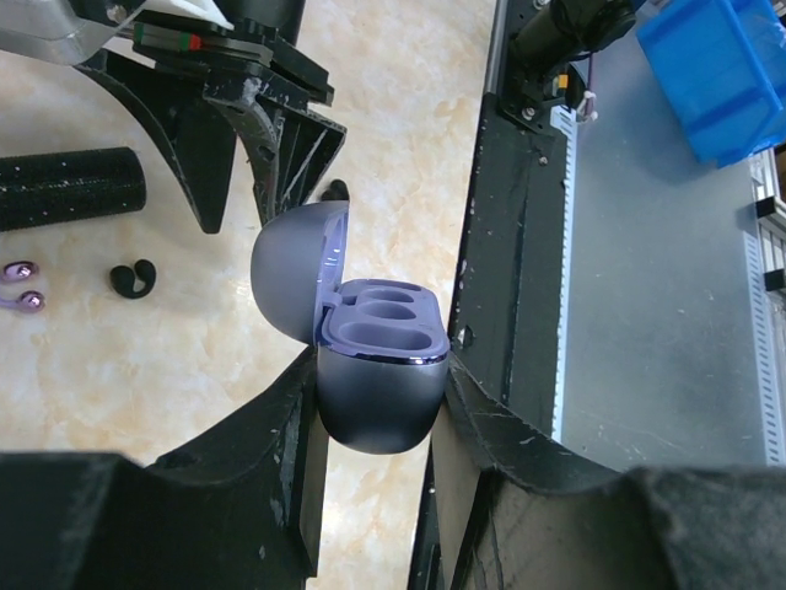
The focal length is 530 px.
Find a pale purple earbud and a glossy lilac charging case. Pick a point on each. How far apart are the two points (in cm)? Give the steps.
Pale purple earbud: pixel (20, 271), depth ≈ 28.7 cm
Glossy lilac charging case: pixel (367, 320), depth ≈ 11.0 cm
Offset across the image ≈ 19.4 cm
Depth offset = 28.7 - 11.0 = 17.7 cm
Distance = √(offset across the image² + depth offset²) = √(19.4² + 17.7²) = 26.3 cm
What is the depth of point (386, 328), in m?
0.109
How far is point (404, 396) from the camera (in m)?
0.101
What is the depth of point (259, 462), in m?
0.072
